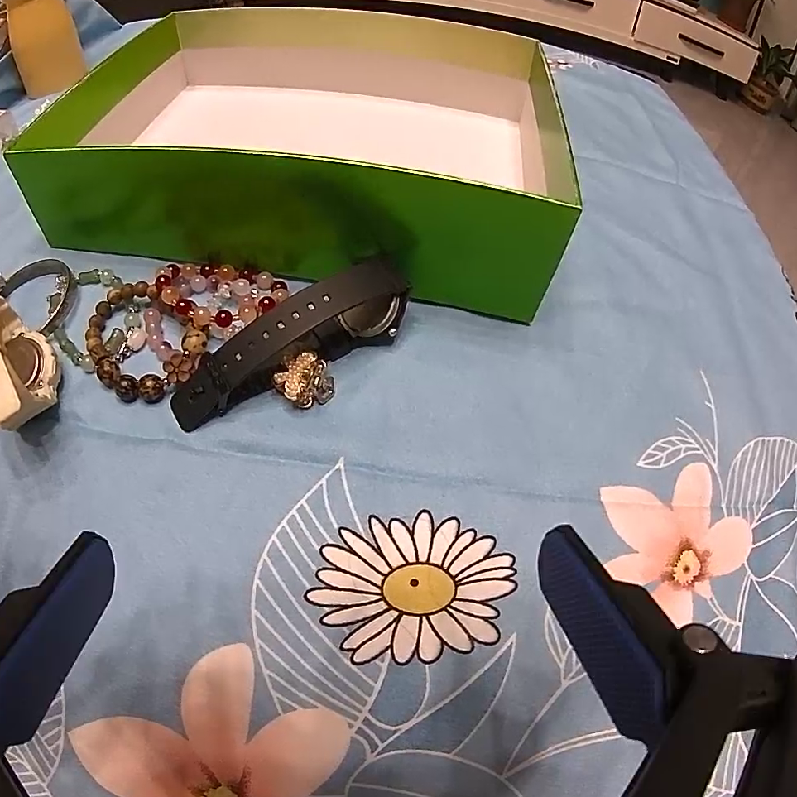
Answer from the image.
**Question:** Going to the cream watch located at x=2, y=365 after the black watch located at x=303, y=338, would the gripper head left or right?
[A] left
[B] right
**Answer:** A

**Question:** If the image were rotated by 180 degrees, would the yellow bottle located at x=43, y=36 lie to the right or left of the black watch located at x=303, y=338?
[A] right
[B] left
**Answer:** A

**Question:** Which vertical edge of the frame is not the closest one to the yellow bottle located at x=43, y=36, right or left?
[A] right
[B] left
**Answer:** A

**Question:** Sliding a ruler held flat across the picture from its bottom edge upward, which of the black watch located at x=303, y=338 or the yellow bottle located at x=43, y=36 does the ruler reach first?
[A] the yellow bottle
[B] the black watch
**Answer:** B

